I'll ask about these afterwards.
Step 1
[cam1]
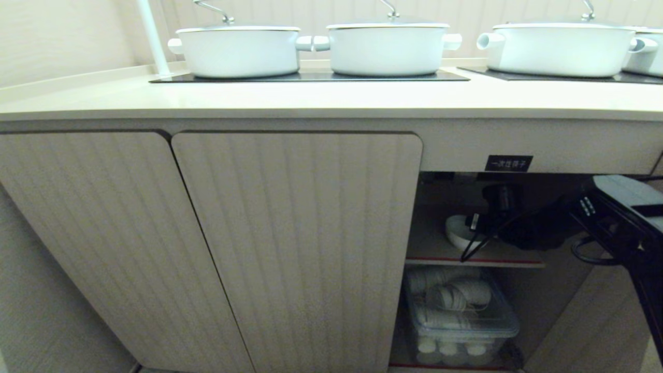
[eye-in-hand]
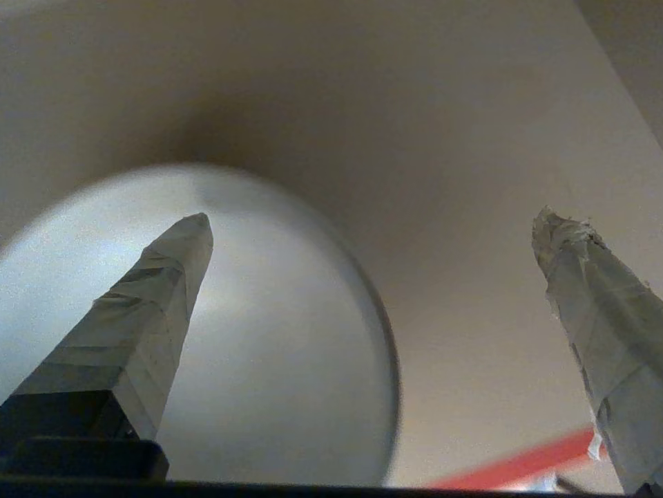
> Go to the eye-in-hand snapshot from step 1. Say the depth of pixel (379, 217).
191 millimeters
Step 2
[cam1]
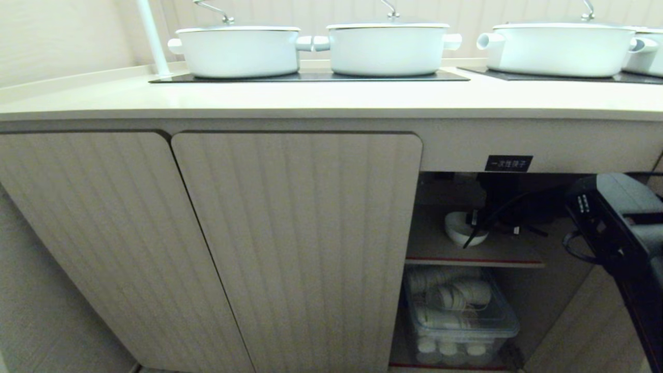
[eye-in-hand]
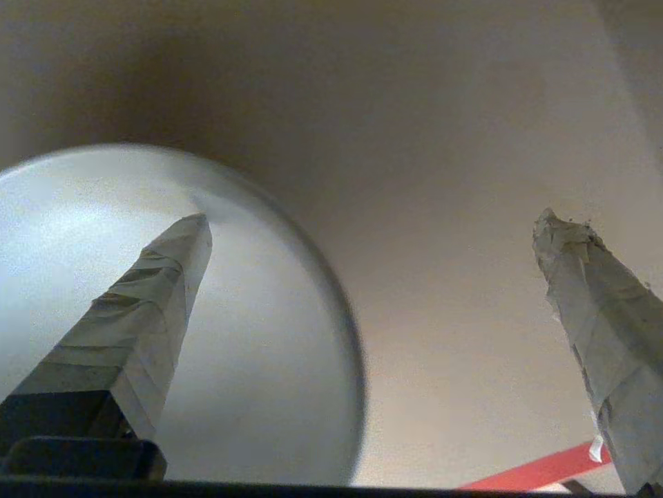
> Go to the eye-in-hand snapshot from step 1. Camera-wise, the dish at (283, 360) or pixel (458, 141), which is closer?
The dish at (283, 360)
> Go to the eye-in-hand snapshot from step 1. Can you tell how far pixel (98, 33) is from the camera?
213 millimeters
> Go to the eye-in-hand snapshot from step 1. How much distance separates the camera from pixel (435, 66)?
202 millimeters
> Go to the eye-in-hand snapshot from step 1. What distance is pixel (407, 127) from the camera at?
199 millimeters
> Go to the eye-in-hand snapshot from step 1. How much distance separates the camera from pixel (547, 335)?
170 millimeters
